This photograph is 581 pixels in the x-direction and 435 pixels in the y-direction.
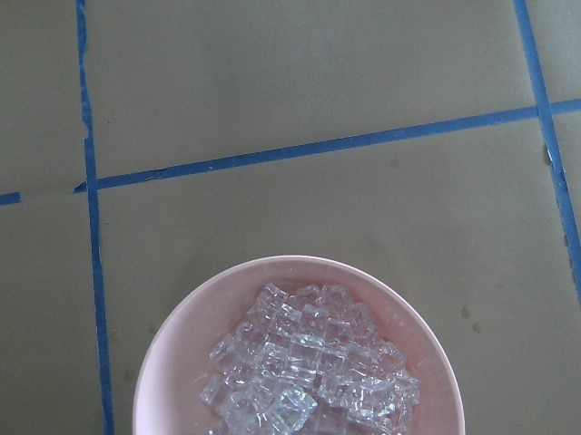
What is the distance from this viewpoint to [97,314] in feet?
1.238

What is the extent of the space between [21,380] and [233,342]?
0.215 metres

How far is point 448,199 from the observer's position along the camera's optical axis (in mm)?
356

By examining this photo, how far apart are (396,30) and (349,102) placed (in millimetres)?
79

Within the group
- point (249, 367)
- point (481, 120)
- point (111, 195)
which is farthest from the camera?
point (111, 195)

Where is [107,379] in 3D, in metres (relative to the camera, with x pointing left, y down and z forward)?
(0.162, 0.144, 0.370)

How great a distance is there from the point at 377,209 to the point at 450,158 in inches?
3.02

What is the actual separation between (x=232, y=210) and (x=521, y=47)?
0.950 ft

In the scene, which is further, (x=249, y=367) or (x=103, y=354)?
(x=103, y=354)

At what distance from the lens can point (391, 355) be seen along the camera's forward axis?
312 millimetres

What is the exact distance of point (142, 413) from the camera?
0.887ft

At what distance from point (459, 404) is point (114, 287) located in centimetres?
29.4

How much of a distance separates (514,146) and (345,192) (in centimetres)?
14.7

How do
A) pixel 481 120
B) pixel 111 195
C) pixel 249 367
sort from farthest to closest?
pixel 111 195 > pixel 481 120 > pixel 249 367

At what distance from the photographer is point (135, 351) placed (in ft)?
1.214

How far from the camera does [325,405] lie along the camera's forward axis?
30.2 centimetres

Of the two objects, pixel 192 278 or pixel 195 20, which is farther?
pixel 195 20

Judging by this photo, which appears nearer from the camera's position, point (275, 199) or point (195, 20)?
point (275, 199)

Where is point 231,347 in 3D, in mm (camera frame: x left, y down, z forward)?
(46, 101, 321)

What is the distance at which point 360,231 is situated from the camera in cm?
36.1

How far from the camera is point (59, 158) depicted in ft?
1.306

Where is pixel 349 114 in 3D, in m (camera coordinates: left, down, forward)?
(-0.052, -0.090, 0.373)

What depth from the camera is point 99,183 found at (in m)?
0.391
